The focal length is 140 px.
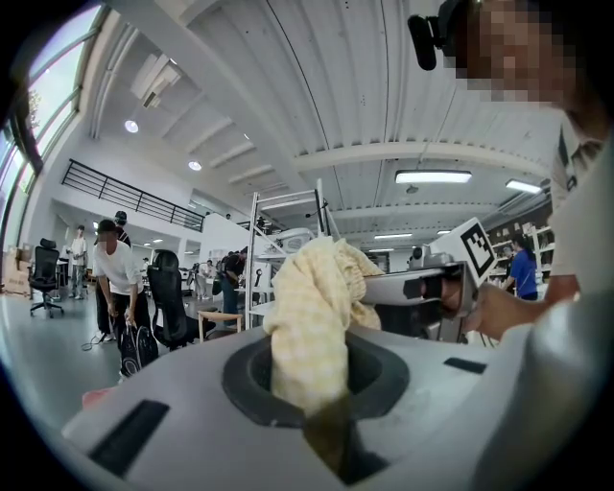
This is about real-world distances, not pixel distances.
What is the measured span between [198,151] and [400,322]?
8282 millimetres

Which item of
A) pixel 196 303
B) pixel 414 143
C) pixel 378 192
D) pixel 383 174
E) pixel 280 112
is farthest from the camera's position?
pixel 196 303

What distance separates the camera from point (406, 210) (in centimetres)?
308.7

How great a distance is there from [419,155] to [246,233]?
5.26 metres

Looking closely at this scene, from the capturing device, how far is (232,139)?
186.20 inches

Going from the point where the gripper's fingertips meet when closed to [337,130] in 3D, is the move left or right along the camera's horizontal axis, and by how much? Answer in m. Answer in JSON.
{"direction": "right", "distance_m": 0.331}

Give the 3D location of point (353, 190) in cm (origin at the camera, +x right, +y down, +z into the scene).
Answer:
(89.1, -109.1, 271.0)

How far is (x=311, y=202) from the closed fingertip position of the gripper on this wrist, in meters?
1.08

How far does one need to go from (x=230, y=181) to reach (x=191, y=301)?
250.65 inches

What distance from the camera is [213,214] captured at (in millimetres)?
5998

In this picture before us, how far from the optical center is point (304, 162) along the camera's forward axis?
183.9cm

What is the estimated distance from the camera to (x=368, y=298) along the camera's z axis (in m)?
0.14

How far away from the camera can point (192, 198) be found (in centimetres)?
579.8

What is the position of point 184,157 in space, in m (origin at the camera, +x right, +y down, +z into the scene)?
(-5.575, -3.941, 4.731)

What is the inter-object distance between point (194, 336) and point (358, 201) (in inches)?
140.83

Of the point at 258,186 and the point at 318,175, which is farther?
the point at 258,186

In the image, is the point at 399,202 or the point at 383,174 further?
the point at 399,202

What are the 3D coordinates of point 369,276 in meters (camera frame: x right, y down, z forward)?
(0.068, 0.035, 0.152)

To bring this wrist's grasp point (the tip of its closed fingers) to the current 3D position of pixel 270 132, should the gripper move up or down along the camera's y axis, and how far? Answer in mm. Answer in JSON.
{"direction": "up", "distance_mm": 1215}

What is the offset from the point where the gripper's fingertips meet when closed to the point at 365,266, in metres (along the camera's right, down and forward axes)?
(0.056, -0.029, 0.048)

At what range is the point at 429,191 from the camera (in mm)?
2395

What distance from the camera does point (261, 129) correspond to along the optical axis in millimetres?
1182

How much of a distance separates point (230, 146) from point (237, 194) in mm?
3315

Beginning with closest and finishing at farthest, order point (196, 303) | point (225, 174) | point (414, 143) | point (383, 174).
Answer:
point (414, 143) < point (383, 174) < point (196, 303) < point (225, 174)

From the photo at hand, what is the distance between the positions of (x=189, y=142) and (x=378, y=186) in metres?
7.27

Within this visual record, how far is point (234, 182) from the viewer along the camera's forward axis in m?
7.18

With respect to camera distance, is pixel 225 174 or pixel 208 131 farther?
pixel 225 174
